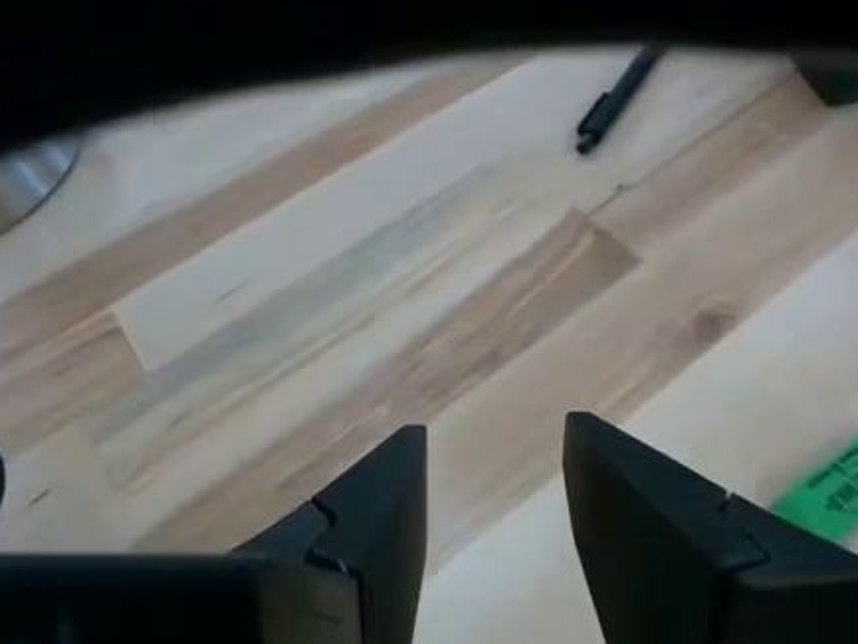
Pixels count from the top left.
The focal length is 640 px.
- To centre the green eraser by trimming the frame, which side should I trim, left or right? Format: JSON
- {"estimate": "left"}
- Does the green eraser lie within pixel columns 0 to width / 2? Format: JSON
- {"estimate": "no"}
